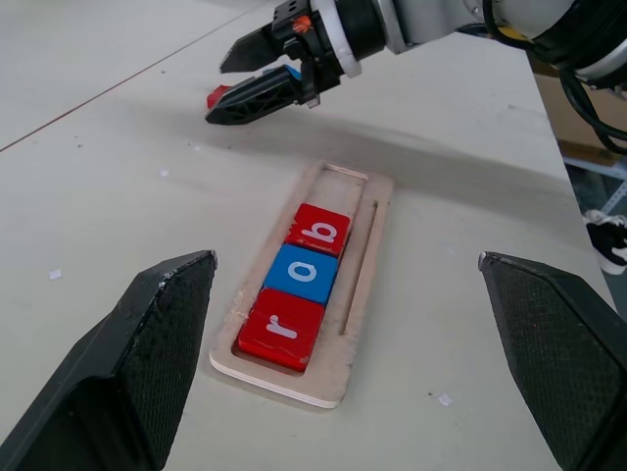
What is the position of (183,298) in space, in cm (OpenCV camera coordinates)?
(-2.7, 1.3, 8.0)

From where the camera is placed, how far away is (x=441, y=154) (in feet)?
1.03

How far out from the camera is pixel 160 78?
322mm

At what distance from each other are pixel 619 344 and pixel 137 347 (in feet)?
0.25

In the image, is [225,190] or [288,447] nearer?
[288,447]

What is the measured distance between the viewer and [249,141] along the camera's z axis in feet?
0.90

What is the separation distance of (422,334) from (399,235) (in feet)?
0.22

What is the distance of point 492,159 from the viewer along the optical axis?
0.32 m

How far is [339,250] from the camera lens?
0.21 m

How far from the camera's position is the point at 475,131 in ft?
1.17

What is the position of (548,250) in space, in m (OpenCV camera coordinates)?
(0.153, 0.008, 0.247)

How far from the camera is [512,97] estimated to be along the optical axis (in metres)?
0.43

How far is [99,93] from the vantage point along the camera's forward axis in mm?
291

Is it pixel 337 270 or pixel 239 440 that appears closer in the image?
pixel 239 440

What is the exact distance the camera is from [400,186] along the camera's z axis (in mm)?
270

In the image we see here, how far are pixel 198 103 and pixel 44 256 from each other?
170 mm

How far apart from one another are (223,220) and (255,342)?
0.08m

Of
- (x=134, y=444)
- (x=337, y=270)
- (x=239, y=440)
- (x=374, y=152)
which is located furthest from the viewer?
(x=374, y=152)

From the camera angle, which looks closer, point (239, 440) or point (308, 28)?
point (239, 440)

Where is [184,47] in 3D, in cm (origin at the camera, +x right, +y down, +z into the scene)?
(-12.7, -19.0, 38.2)

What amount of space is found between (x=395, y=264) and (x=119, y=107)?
228mm

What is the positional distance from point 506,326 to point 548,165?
0.30 meters

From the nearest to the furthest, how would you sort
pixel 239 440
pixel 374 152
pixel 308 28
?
pixel 239 440 < pixel 308 28 < pixel 374 152
